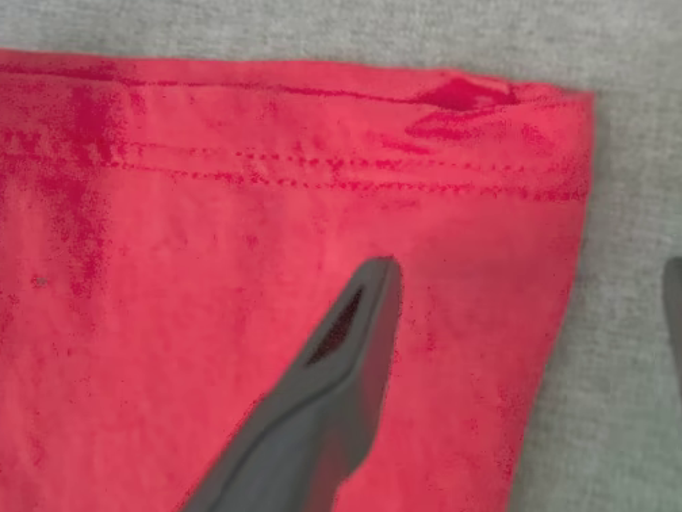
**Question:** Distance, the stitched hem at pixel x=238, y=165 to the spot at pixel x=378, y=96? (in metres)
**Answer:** 0.03 m

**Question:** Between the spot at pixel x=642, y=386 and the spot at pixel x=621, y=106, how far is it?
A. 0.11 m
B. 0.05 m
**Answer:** B

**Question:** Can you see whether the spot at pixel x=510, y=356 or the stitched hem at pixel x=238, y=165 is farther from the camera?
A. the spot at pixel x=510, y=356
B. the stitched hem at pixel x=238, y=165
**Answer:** B

